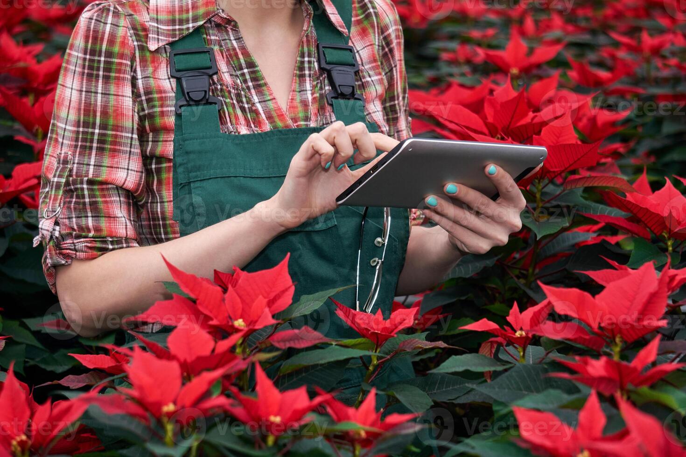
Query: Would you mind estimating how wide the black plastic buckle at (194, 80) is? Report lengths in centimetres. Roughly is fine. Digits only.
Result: 5
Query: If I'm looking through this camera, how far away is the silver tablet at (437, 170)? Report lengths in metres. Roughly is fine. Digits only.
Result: 1.18
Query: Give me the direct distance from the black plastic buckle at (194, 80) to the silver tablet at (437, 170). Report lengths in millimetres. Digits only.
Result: 317
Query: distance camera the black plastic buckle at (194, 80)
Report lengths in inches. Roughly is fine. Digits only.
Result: 51
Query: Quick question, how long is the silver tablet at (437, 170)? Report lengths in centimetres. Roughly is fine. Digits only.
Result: 23
